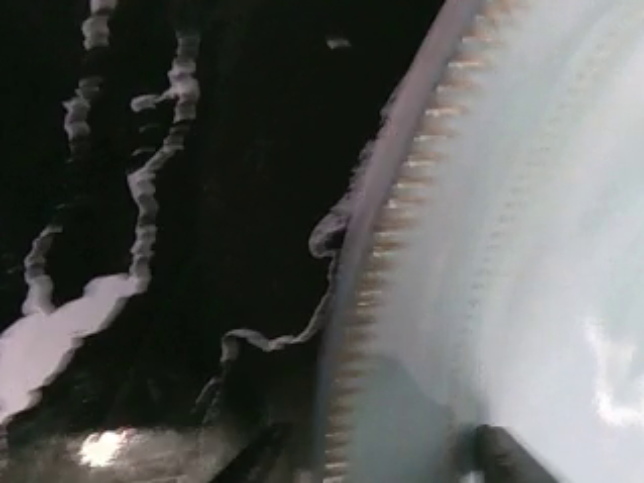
Q1. hey which is further back, the spot at (487, 5) or the spot at (210, 358)
A1. the spot at (210, 358)

Q2. Between the spot at (372, 285) and the spot at (471, 433), what's the distance?
A2. 1.6 inches

Q3. Please report the distance between the lens and the spot at (471, 433).
A3. 5.2 inches

Q4. What's the straight distance from the spot at (210, 358) over to the spot at (533, 259)?
A4. 2.3 inches

Q5. From where this photo was taken, how far away is the spot at (33, 104)?
A5. 4.1 inches

Q6. Would you say the spot at (372, 285) is behind the spot at (533, 259), depth-wise, from the camera's view?
A6. no

Q7. What depth does the camera see the spot at (588, 350) at?
A7. 6.0 inches

